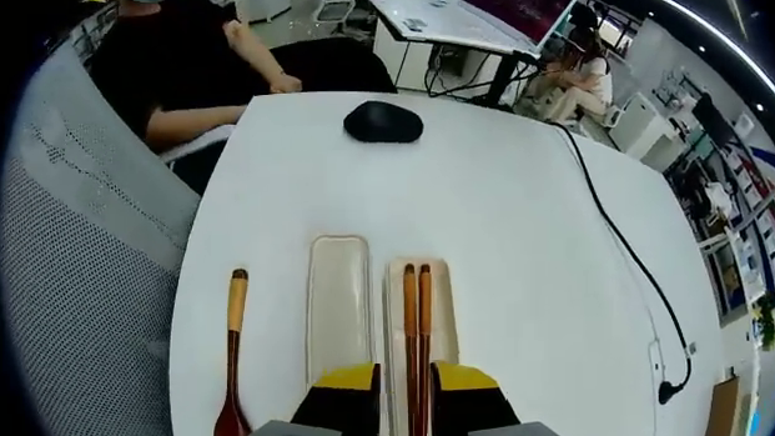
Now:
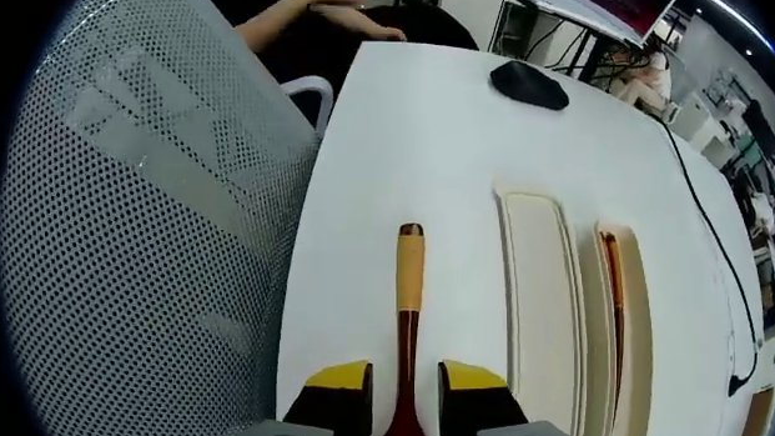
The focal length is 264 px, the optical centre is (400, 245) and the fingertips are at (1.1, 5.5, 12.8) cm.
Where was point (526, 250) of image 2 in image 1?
[324, 286]
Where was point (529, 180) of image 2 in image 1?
[355, 220]
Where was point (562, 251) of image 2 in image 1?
[360, 285]
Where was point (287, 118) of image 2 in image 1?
[166, 186]
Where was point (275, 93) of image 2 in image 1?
[152, 162]
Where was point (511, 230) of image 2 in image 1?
[313, 269]
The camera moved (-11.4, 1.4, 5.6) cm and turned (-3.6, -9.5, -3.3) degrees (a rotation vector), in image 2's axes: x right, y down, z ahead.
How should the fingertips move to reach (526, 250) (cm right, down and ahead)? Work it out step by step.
In image 1: (324, 286)
Lens distortion: too large to triangulate
Depth by eye ≈ 16.5 cm
Right of the camera ≈ 8.5 cm
Down from the camera ≈ 0.3 cm
From the fingertips = (right, down, depth) - fingertips = (8.5, 0.3, 16.5) - (1.1, 5.5, 12.8) = (7.4, -5.2, 3.7) cm
Would closing now pinch that exact spot? no
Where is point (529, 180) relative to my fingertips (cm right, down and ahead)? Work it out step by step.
In image 1: (355, 220)
Lens distortion: too large to triangulate
Depth by eye ≈ 19.2 cm
Right of the camera ≈ 10.5 cm
Down from the camera ≈ -5.3 cm
From the fingertips = (right, down, depth) - fingertips = (10.5, -5.3, 19.2) - (1.1, 5.5, 12.8) = (9.4, -10.8, 6.4) cm
Would closing now pinch that exact spot? no
